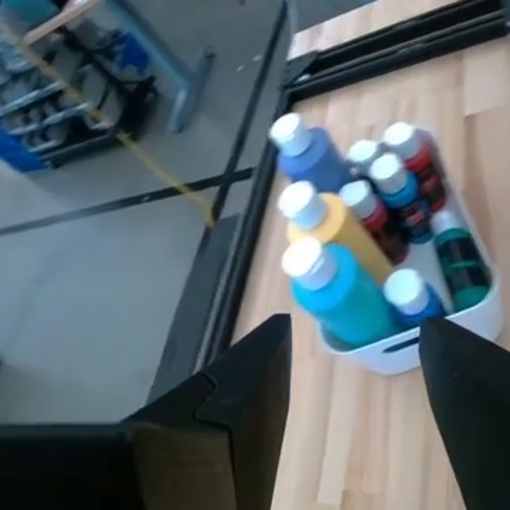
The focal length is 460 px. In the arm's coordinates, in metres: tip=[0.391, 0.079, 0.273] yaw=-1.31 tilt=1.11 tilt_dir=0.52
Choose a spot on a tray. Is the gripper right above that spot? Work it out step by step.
Tray: at (405, 356)
Spot straight below the gripper: right of the picture
Offset right in the picture ≈ -0.054 m
Offset up in the picture ≈ 0.113 m
Picture right, in the arm's axes = (cos(yaw), sin(yaw)) = (cos(-1.31), sin(-1.31)) = (0.258, -0.966)
Picture up, in the arm's axes = (-sin(yaw), cos(yaw)) = (0.966, 0.258)
Move = offset right × picture right + offset up × picture up = -0.054 × (0.258, -0.966) + 0.113 × (0.966, 0.258) = (0.095, 0.081) m
Target = tip + move = (0.391, 0.079) + (0.095, 0.081) = (0.486, 0.160) m
Length of the move = √(0.095² + 0.081²) = 0.125 m
Lined up (within 0.02 m)? 0.125 ≥ 0.02, so no
